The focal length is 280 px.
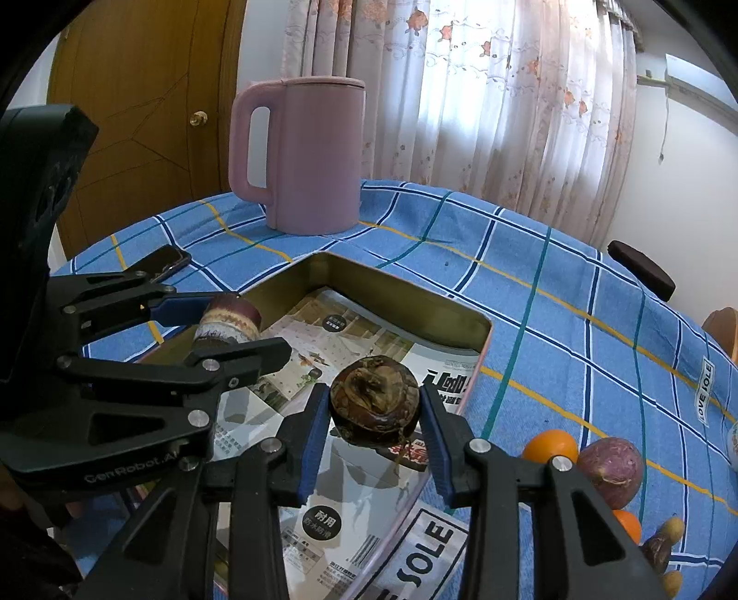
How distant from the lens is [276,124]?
27.8 cm

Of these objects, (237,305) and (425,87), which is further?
(425,87)

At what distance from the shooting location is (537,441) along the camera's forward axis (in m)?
0.129

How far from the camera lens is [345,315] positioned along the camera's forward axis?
0.756 feet

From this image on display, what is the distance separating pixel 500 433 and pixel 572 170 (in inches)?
72.39

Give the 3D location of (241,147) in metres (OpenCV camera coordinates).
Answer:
(-0.155, -0.202, 0.265)

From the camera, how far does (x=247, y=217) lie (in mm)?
386

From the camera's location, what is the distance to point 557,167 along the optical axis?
1173mm

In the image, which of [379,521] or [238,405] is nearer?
[379,521]

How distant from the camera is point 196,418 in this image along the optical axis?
68 millimetres

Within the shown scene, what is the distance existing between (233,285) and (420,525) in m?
0.249

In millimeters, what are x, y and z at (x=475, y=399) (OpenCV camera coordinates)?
(70, 55, 178)

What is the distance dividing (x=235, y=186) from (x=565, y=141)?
1.689 m

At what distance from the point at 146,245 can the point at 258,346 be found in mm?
325

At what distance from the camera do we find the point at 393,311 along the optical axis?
0.219m

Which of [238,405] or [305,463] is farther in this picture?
[238,405]

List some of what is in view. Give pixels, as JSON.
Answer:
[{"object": "purple fruit", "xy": [611, 464]}]

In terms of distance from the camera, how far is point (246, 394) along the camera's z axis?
163 mm
